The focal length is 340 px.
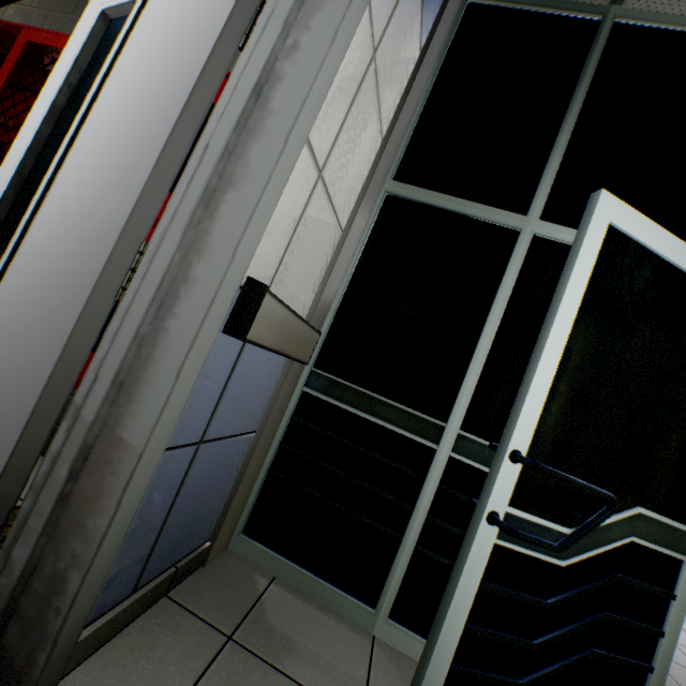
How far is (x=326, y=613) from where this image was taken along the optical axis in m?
1.51

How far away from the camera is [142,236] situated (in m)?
0.90

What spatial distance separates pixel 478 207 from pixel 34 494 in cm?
200

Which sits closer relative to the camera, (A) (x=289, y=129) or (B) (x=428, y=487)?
(A) (x=289, y=129)

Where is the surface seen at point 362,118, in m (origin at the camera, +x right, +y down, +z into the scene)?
(0.08, -0.89, 1.36)

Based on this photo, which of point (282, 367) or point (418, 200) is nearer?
point (282, 367)

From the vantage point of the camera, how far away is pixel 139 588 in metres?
1.11

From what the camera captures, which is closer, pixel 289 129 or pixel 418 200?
pixel 289 129

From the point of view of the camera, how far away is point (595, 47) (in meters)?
1.76

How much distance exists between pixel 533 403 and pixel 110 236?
1371 mm

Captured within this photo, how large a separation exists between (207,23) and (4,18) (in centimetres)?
288

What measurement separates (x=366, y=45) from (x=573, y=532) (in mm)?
1765

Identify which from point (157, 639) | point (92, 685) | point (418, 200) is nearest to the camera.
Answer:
point (92, 685)

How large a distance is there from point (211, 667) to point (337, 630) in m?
0.57

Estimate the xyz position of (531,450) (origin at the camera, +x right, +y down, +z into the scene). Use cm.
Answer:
(66, 38, 120)

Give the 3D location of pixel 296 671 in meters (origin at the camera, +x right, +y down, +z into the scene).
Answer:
(-0.16, 1.12, 1.17)

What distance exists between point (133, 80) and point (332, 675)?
2.07 m

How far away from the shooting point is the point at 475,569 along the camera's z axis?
113 cm

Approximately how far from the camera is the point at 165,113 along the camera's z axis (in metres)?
0.92

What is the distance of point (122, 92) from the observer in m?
1.05

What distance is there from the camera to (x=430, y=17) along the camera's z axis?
166 cm

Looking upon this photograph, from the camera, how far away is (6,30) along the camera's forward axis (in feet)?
6.58

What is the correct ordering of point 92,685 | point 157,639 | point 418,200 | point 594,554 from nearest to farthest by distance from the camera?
point 92,685
point 157,639
point 594,554
point 418,200
